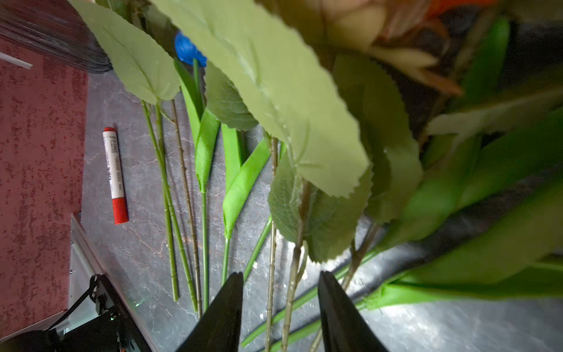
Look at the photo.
Along the gripper's pointing direction, would the red-capped marker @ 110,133 lie beyond a 50 centimeters advance? Reply YES or NO.
NO
Along the gripper's pointing direction, would the stem @ 305,196 lie beyond a 3 centimeters advance? Reply YES or NO.
NO
Tell me whether the stem @ 305,196 is left or right of the end effector.
The answer is right.
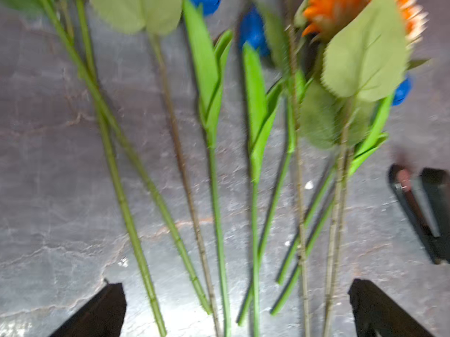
Along the gripper's pointing direction, would the stem @ 213,157 lie beyond a 33 centimeters advance? Reply YES or NO.
NO
Tell me whether the stem @ 213,157 is left or right of the end effector.
The answer is left.
